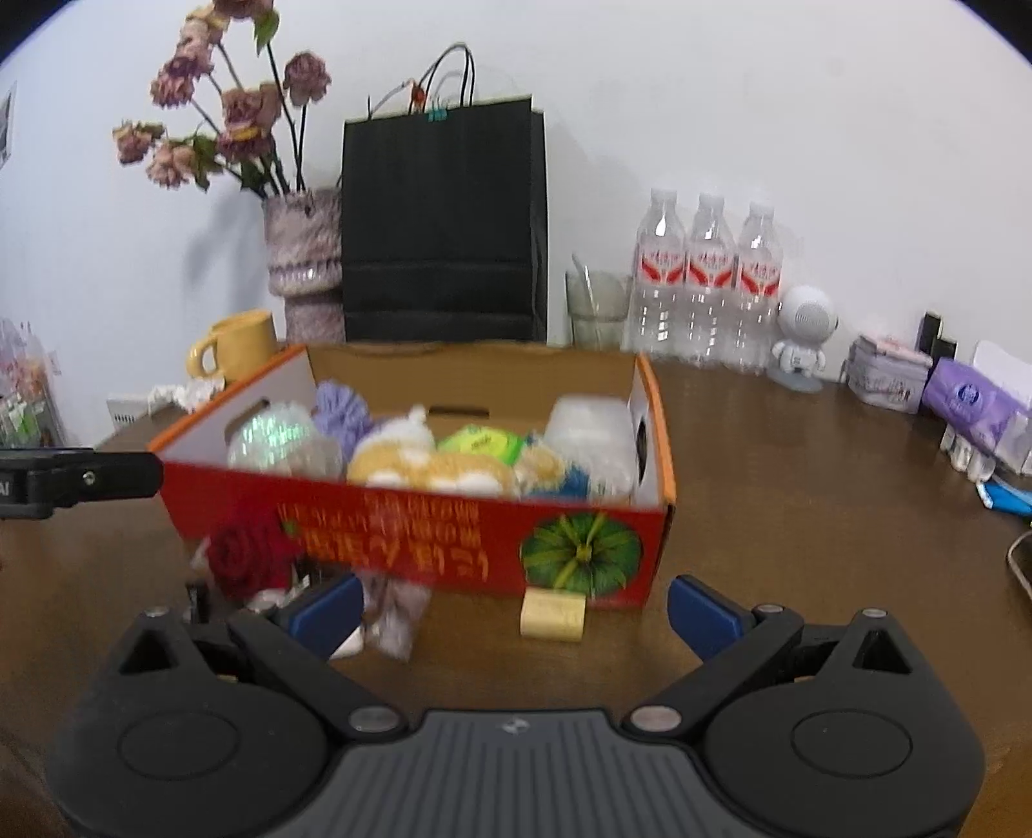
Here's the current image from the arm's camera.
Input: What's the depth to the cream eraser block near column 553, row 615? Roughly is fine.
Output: Roughly 23 centimeters
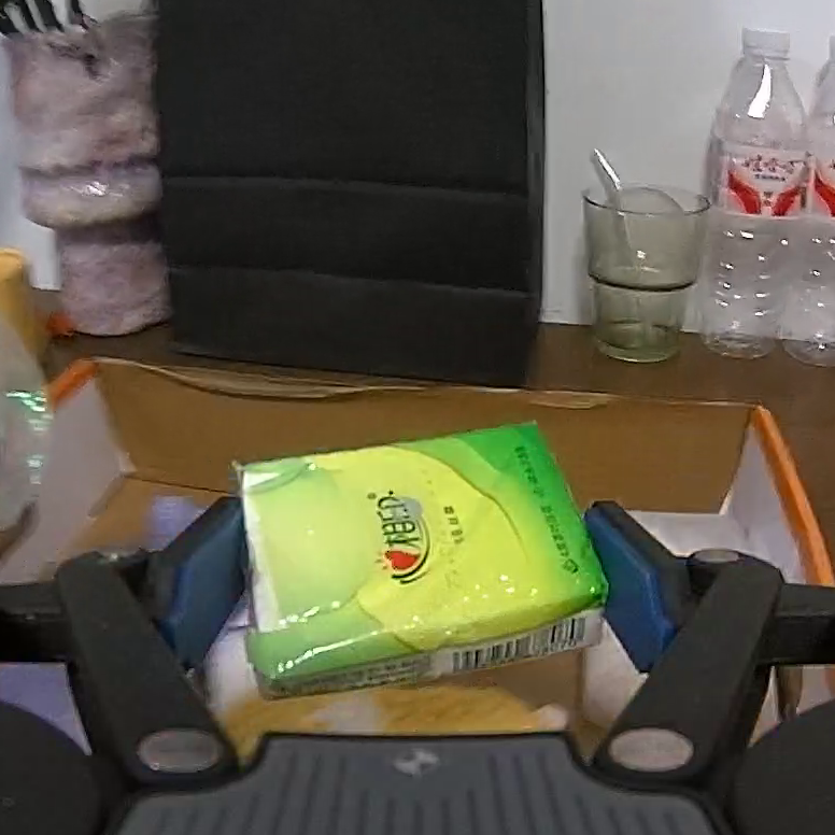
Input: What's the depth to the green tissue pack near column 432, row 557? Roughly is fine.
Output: Roughly 12 centimeters
